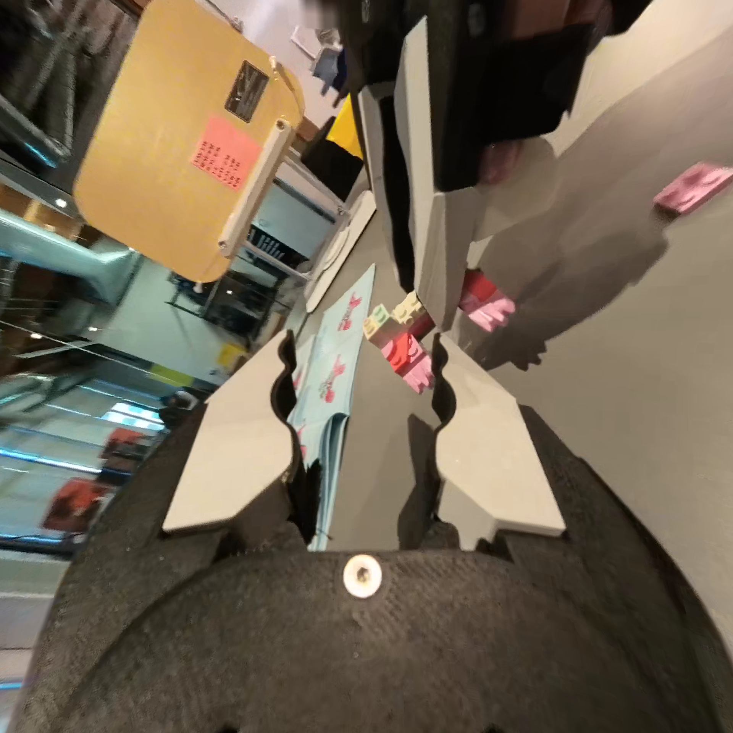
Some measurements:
Q1. Okay, how far behind the spot at pixel [384, 365] does the spot at pixel [6, 641] sit, in m? Return JSON.
A1. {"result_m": 1.958}

Q2. In this picture, how far from the camera is the spot at pixel [720, 51], in m? Return JSON.
A2. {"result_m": 0.133}

Q3. The spot at pixel [12, 428] closer than the spot at pixel [7, 240]? Return JSON.
A3. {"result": false}

Q4. Find the distance between the spot at pixel [471, 458] and the camera. Give it in m. Return JSON.
A4. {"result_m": 0.075}

